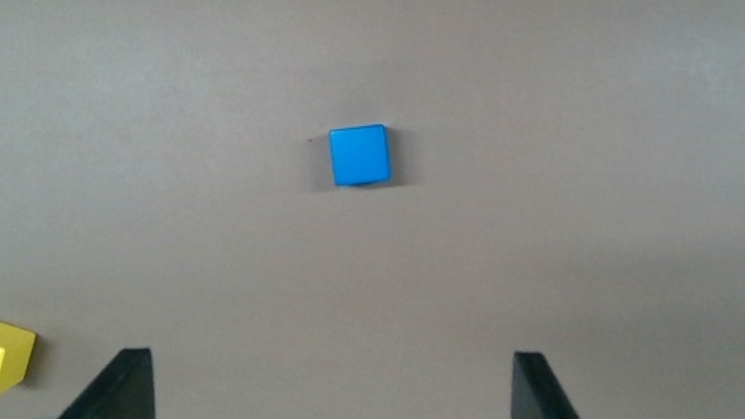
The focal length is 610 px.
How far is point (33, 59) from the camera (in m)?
0.599
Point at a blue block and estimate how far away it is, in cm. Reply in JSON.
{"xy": [361, 152], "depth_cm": 53.7}
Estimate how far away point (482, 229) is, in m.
0.581
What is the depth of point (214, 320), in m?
0.593
